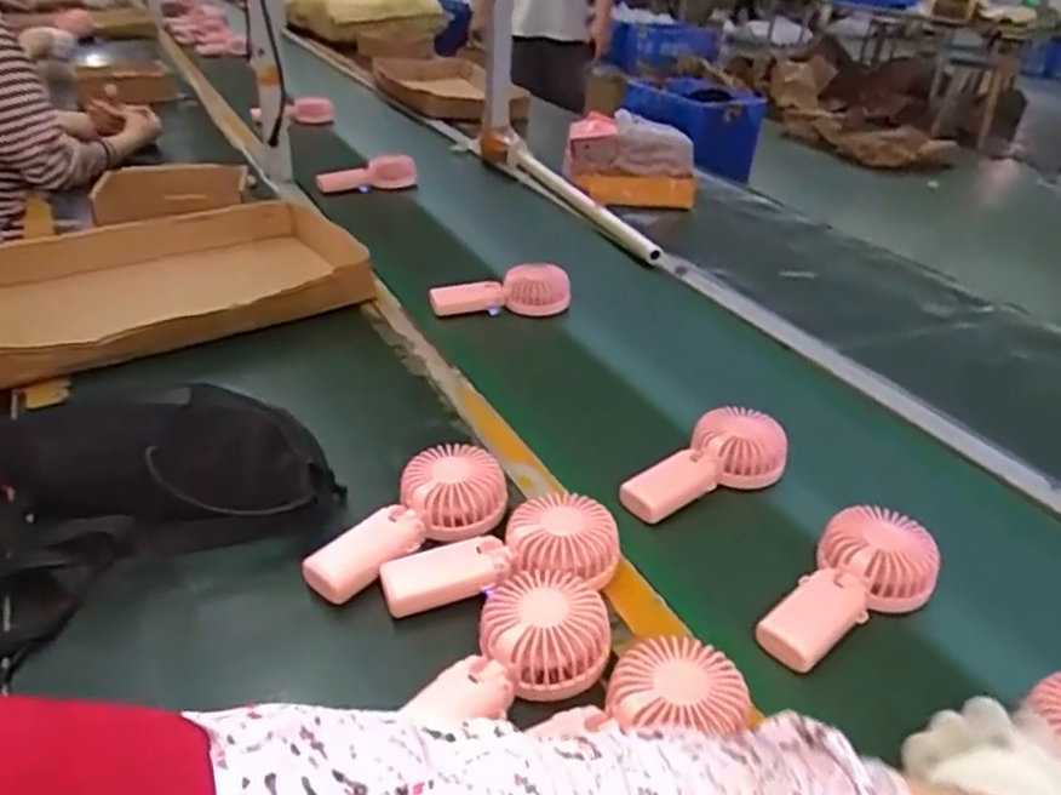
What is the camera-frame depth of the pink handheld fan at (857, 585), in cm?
63.4
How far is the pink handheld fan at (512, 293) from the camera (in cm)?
106.8
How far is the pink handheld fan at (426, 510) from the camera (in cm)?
65.4
